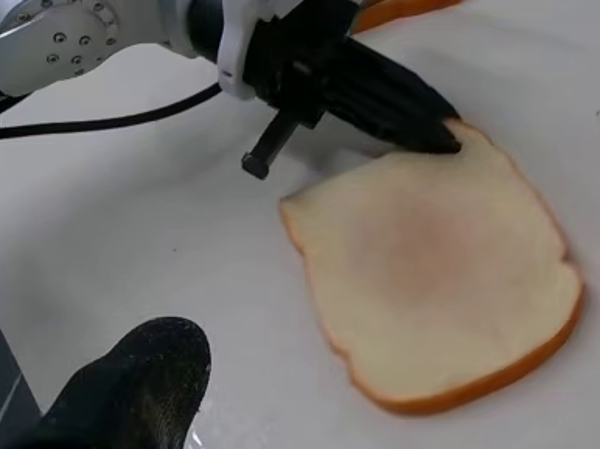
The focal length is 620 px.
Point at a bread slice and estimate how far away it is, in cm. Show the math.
Location: (445, 288)
Endpoints: (322, 325), (554, 219)
Apparent span = √((554 - 322)² + (325 - 219)²) = 255 px
True span ≈ 10.3 cm
Depth = focal length × true span / apparent span = 620 × 10.3 / 255 = 25.0 cm
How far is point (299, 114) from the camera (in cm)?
29.3
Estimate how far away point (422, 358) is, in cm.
23.2
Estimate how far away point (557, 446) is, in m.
0.21
